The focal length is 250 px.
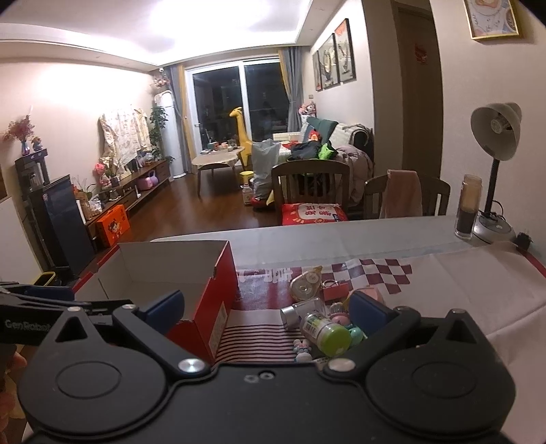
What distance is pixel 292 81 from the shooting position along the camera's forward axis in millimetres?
4028

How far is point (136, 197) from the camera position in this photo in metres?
3.101

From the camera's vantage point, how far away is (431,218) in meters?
0.678

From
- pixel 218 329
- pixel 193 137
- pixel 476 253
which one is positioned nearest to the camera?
pixel 218 329

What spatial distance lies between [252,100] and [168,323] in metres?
4.927

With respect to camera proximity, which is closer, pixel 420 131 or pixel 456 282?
pixel 456 282

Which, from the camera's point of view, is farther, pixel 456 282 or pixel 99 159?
pixel 99 159

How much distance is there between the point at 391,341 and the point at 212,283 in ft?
1.073

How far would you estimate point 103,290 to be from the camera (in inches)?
17.15

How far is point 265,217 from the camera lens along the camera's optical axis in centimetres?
255.0

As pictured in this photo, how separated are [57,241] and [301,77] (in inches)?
174.97

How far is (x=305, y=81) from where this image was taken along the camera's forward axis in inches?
158.19

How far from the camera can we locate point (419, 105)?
174.4 cm

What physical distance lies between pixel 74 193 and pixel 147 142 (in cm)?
202.5

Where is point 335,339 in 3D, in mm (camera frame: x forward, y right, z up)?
(301, 88, -137)

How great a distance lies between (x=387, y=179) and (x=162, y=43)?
13.055ft

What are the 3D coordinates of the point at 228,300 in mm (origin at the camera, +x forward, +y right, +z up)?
(442, -69, -119)

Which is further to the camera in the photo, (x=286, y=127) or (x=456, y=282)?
(x=286, y=127)

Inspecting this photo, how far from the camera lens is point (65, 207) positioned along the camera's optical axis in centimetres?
172.2

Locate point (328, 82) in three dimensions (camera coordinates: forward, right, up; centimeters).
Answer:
(294.4, 82.3, 205.1)

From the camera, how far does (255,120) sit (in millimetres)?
4507

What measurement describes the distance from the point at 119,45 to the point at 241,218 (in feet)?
10.001

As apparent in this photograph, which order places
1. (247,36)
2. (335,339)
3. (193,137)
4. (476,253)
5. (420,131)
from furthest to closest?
(193,137) → (247,36) → (420,131) → (476,253) → (335,339)
